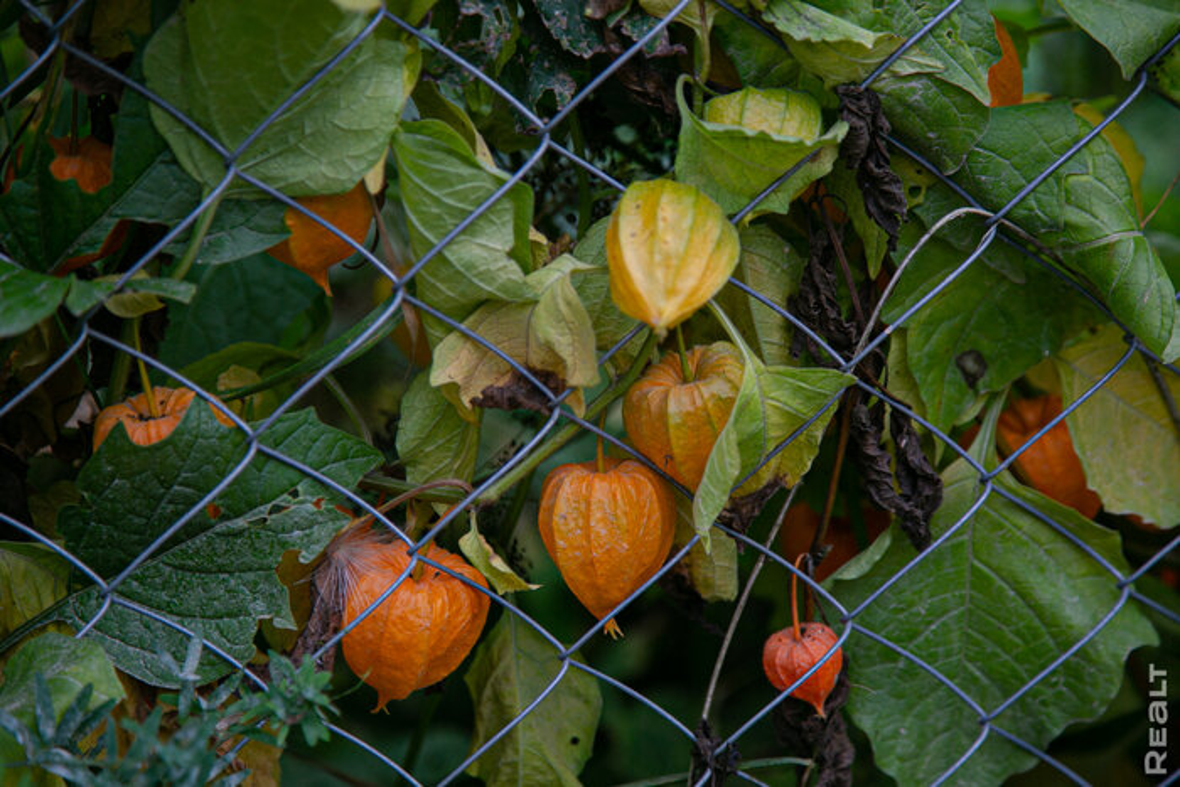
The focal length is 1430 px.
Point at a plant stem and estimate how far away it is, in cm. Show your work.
Pixel: (744, 602)
Opposite edges: (702, 718), (796, 484)
Apparent size = √((796 − 702)² + (718 − 484)²) = 252 px
Physical size ≈ 8.3 cm
Depth = focal length × physical size / apparent size = 1430 × 8.3 / 252 = 47.1 cm
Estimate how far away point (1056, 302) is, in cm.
51.4
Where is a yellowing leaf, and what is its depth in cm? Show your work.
Pixel: (1123, 428)
Opposite edges: (1089, 337), (1160, 526)
Apparent size = √((1160 − 1089)² + (526 − 337)²) = 202 px
Physical size ≈ 7.5 cm
Depth = focal length × physical size / apparent size = 1430 × 7.5 / 202 = 53.1 cm
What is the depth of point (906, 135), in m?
0.46
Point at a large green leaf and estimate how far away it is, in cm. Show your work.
Pixel: (206, 546)
Opposite edges: (75, 624), (341, 432)
Apparent size = √((341 − 75)² + (624 − 432)²) = 328 px
Physical size ≈ 9.6 cm
Depth = focal length × physical size / apparent size = 1430 × 9.6 / 328 = 41.9 cm
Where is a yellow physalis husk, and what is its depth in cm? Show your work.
Pixel: (668, 251)
Opposite edges: (654, 329), (680, 184)
Apparent size = √((680 − 654)² + (329 − 184)²) = 147 px
Physical size ≈ 4.2 cm
Depth = focal length × physical size / apparent size = 1430 × 4.2 / 147 = 40.9 cm
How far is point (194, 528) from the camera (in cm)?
41.7
